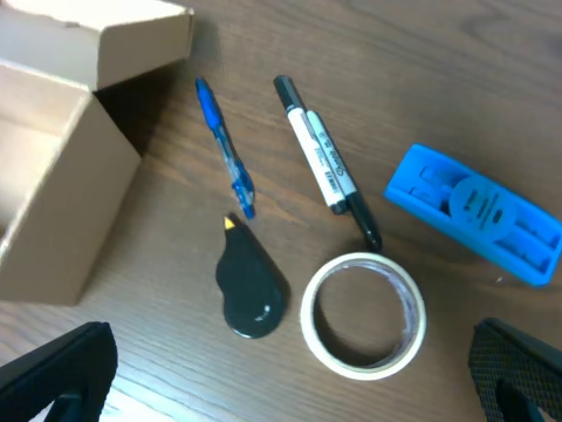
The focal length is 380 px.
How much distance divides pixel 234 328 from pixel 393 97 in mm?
250

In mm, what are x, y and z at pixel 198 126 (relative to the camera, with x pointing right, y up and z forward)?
(-74, 77, 344)

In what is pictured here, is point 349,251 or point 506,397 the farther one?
point 349,251

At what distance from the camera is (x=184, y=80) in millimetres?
357

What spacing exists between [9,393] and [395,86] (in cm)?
36.4

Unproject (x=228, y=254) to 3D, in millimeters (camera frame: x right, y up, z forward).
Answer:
(-40, -34, 296)

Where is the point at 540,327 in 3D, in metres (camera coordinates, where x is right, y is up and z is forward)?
(0.207, -0.093, 0.296)

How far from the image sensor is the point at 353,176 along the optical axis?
0.331 m

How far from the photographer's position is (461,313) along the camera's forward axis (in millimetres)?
299

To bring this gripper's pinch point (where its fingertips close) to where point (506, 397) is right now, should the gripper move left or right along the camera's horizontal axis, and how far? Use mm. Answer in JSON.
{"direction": "right", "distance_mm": 46}

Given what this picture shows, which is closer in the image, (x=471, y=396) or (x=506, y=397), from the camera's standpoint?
(x=506, y=397)

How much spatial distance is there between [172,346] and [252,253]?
0.092 metres

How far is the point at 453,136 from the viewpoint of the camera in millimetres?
344

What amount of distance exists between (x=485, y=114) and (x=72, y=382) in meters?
0.381

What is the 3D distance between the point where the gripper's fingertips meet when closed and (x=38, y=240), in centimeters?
20.3

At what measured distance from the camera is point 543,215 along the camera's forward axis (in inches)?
11.74

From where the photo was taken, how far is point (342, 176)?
0.317 meters

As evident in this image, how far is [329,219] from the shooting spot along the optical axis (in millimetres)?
320

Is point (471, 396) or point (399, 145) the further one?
point (399, 145)

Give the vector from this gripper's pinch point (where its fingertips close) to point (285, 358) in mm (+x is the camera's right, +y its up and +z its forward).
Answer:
(2, -77, 194)

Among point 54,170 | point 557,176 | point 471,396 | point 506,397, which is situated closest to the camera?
point 506,397

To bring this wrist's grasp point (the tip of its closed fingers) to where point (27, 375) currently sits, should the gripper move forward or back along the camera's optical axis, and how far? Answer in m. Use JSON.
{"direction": "back", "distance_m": 0.026}

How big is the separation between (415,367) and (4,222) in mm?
350

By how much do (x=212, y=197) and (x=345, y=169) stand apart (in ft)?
0.386

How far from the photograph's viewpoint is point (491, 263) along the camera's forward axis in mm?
311

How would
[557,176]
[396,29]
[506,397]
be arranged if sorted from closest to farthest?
[506,397], [557,176], [396,29]

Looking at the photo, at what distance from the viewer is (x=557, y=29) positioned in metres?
0.380
